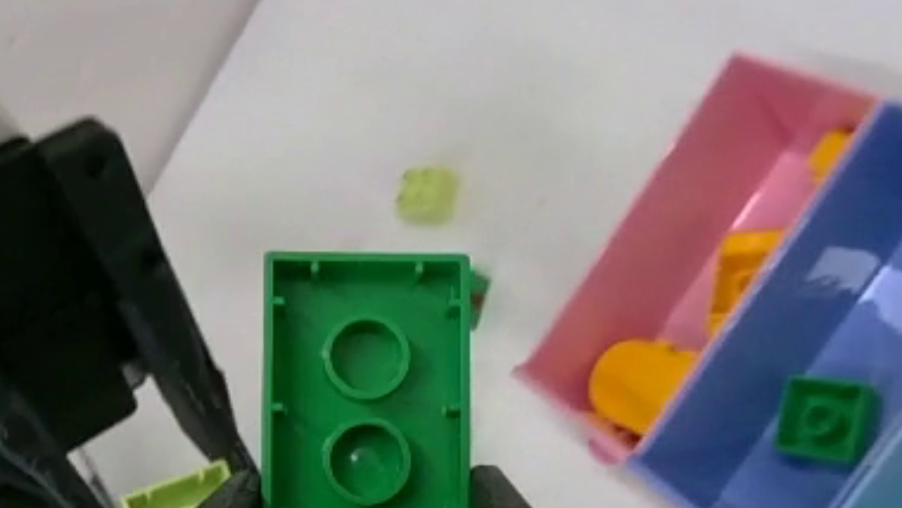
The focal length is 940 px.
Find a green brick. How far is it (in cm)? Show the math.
Location: (364, 395)
Edge pixels: (264, 466), (468, 466)
Span in pixels = 468 − 264 = 204 px
Actual span ≈ 3.0 cm
Depth = focal length × actual span ÷ span in pixels = 940 × 3.0 ÷ 204 = 13.8 cm
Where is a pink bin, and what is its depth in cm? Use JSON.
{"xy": [734, 176], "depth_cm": 42.7}
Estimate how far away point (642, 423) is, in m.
0.408
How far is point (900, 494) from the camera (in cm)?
32.3
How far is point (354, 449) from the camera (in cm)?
14.0
